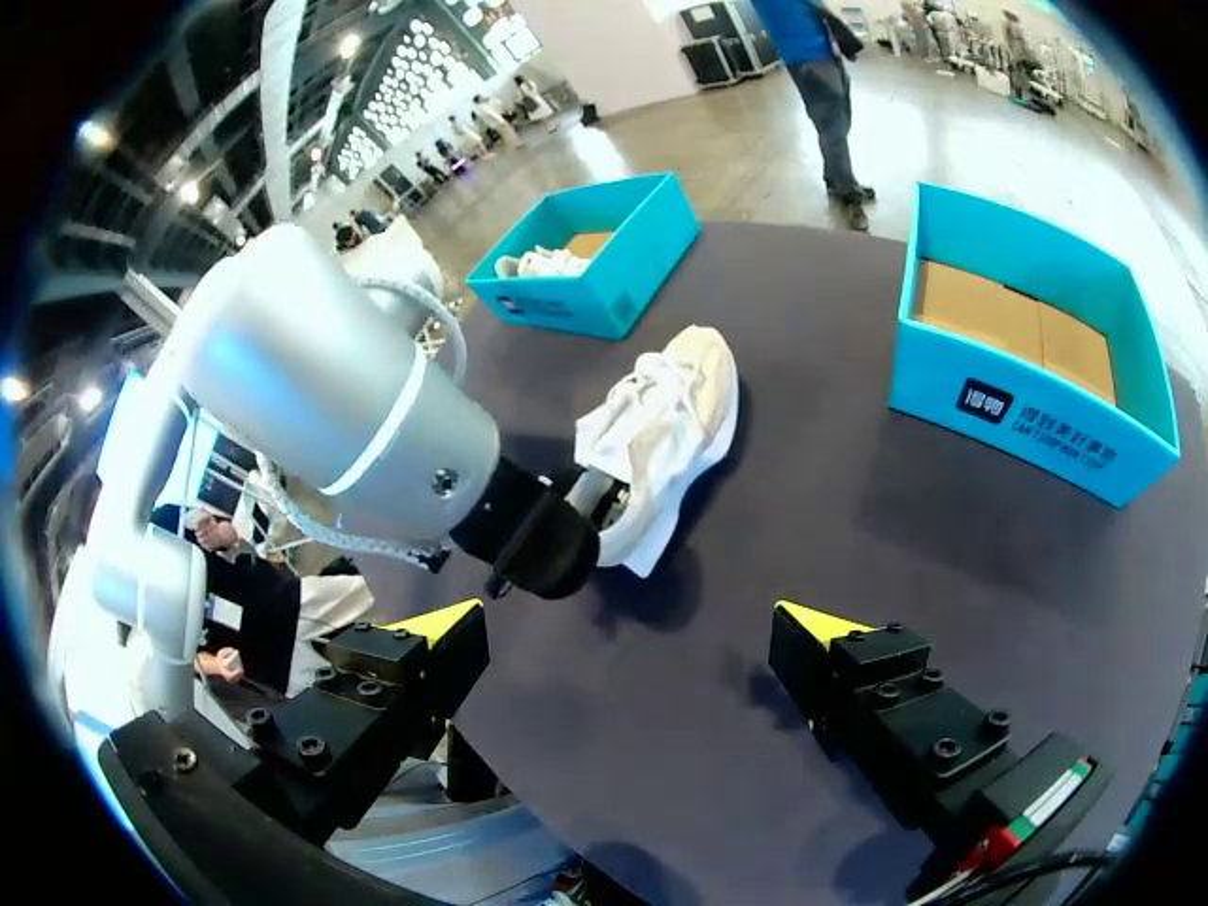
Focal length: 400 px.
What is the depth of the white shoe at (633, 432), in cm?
42.6
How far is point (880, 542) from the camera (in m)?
0.34
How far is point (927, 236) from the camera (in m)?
0.38
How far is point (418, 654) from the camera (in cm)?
7.0
